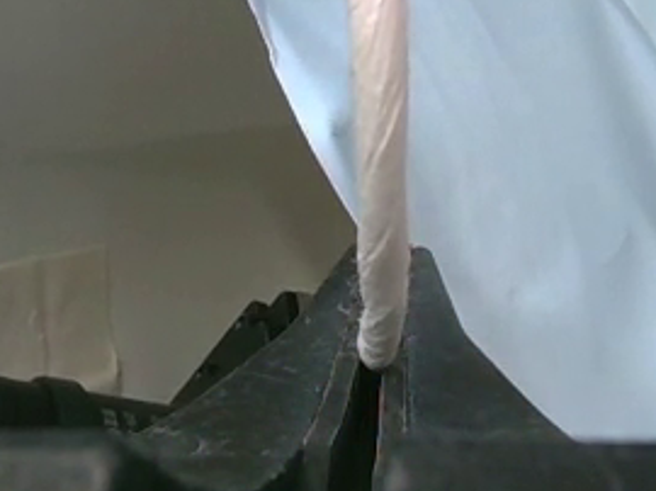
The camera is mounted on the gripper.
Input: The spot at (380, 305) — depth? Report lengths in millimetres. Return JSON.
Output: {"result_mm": 101}
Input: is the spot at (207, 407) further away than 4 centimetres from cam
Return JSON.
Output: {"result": true}
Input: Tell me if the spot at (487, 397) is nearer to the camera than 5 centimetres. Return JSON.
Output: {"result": false}
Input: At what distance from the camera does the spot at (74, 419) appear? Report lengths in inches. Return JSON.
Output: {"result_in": 7.3}
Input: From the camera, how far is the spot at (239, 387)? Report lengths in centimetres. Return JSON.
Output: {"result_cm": 9.3}
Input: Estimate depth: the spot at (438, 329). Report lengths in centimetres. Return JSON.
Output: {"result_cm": 10.8}
